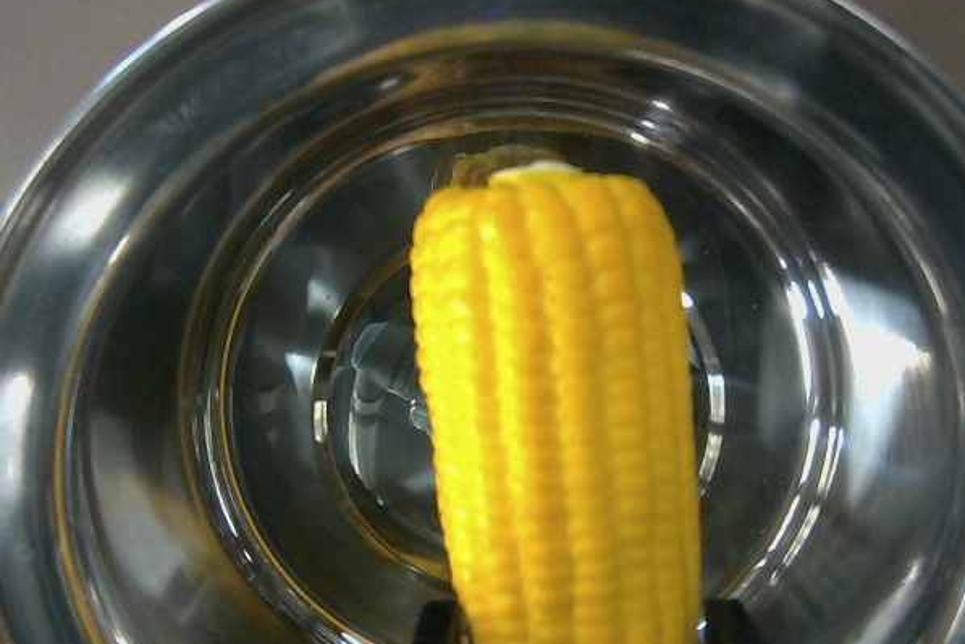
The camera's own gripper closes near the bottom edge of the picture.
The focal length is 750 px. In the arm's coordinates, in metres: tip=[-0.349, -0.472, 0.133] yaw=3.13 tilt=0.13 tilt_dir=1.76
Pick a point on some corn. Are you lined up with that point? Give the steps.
Corn: pixel (547, 272)
Spot straight below the gripper: (579, 641)
Error right in the image ≈ -0.008 m
Error up in the image ≈ 0.079 m
Image right, in the arm's axes = (cos(yaw), sin(yaw)) = (cos(3.13), sin(3.13)) = (-1.000, 0.012)
Image up, in the arm's axes = (-sin(yaw), cos(yaw)) = (-0.012, -1.000)
Move = error right × image right + error up × image up = -0.008 × (-1.000, 0.012) + 0.079 × (-0.012, -1.000) = (0.007, -0.079) m
Target = tip + move = (-0.349, -0.472) + (0.007, -0.079) = (-0.342, -0.551) m
Distance to move = √(0.007² + (-0.079)²) = 0.079 m
Lined up (within 0.02 m)? 0.079 ≥ 0.02, so no
